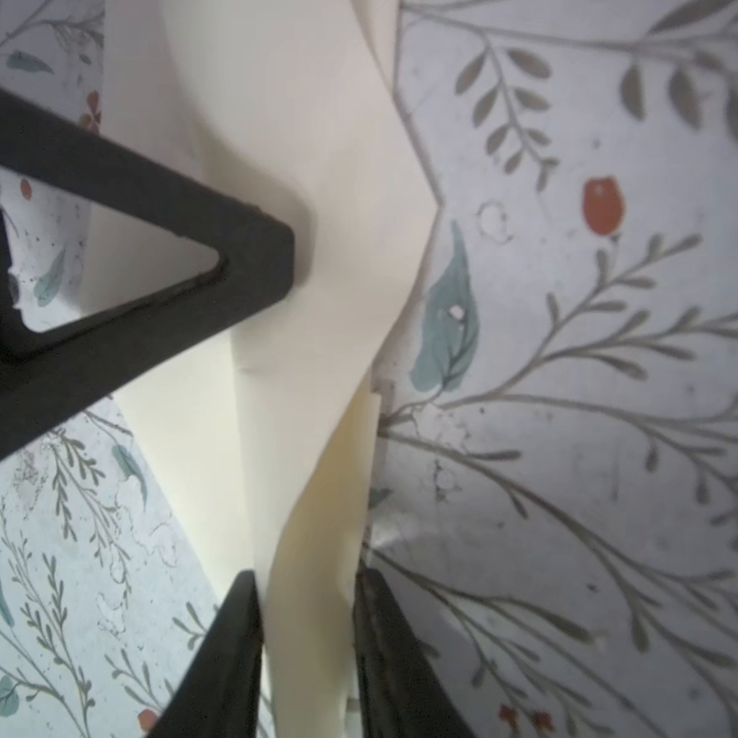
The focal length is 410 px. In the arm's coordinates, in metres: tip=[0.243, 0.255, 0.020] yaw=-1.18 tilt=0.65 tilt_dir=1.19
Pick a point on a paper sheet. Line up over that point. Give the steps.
Paper sheet: at (301, 161)
Spot straight below the gripper: (308, 595)
Error right in the image ~ -0.004 m
Error up in the image ~ 0.093 m
Image right, in the arm's axes = (cos(yaw), sin(yaw)) = (cos(-1.18), sin(-1.18)) = (0.381, -0.925)
Image up, in the arm's axes = (-sin(yaw), cos(yaw)) = (0.925, 0.381)
Move = error right * image right + error up * image up = -0.004 * (0.381, -0.925) + 0.093 * (0.925, 0.381) = (0.085, 0.039) m
New position = tip + move = (0.243, 0.255) + (0.085, 0.039) = (0.328, 0.294) m
Distance to move = sqrt(0.085**2 + 0.039**2) = 0.094 m
Lined up before the move (within 0.02 m)? 0.094 >= 0.02, so no
